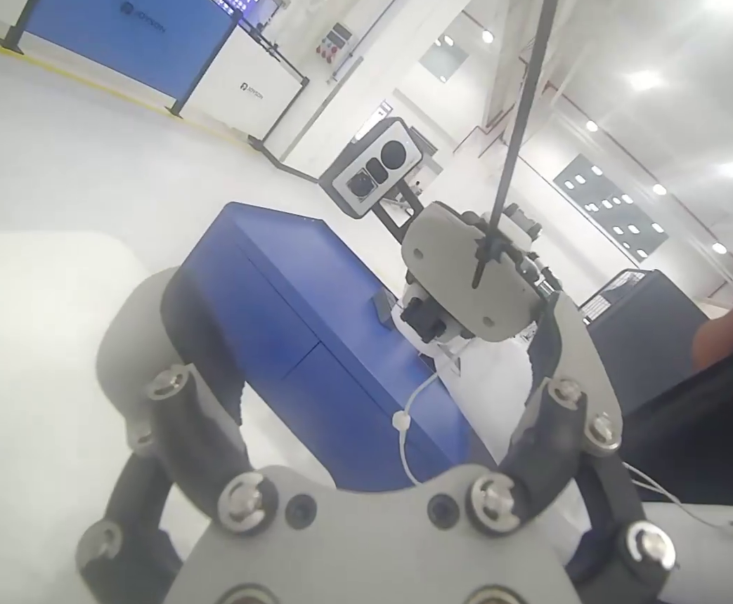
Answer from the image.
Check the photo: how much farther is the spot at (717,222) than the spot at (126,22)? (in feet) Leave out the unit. 8.6
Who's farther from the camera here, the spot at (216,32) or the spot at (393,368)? spot at (216,32)
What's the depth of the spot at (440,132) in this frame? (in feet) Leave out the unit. 20.2
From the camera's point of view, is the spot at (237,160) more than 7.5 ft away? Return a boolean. True
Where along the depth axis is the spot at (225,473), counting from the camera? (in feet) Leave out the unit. 0.2
